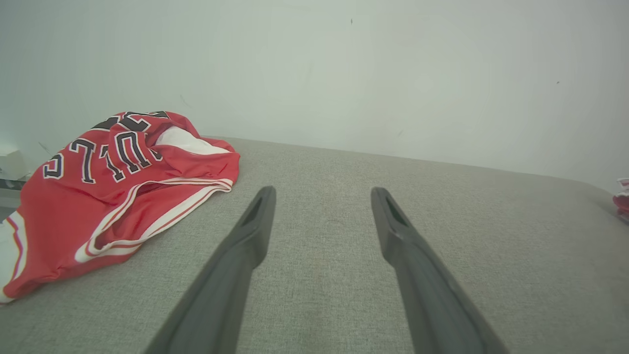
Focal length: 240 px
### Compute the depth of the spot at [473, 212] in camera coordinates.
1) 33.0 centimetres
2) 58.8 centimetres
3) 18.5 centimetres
1) 33.0 centimetres

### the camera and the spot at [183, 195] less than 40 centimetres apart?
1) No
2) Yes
2) Yes

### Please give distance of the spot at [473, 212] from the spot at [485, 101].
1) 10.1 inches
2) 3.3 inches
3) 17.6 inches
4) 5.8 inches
3) 17.6 inches

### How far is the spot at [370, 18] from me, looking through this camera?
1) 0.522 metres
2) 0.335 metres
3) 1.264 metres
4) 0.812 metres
1) 0.522 metres

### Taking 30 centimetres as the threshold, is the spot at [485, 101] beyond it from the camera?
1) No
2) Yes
2) Yes

